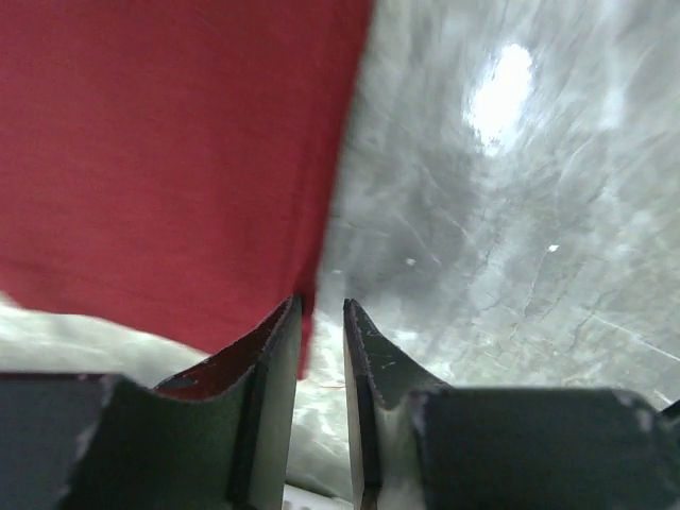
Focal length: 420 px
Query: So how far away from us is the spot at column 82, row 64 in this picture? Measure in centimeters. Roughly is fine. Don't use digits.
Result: Twelve centimetres.
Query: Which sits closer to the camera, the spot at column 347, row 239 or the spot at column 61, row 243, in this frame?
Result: The spot at column 347, row 239.
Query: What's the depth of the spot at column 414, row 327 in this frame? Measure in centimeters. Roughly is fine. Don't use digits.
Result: Sixteen centimetres.
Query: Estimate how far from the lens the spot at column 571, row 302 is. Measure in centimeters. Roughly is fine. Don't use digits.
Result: Fourteen centimetres.
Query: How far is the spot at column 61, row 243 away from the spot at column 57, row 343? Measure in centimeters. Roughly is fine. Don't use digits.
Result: Seven centimetres.
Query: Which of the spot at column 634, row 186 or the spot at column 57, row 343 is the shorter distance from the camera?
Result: The spot at column 634, row 186.
